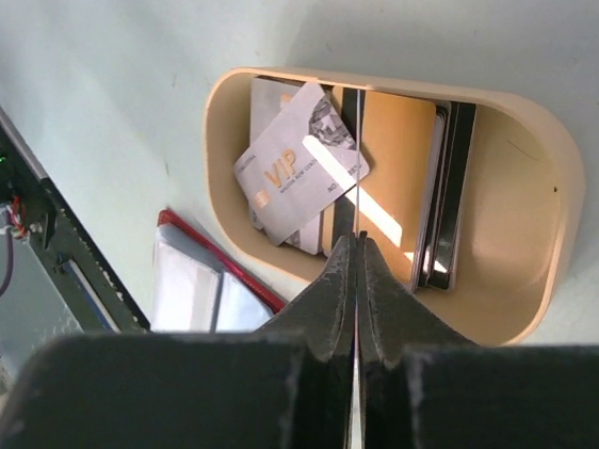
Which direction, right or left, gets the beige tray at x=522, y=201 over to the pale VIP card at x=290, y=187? left
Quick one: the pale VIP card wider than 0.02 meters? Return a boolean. true
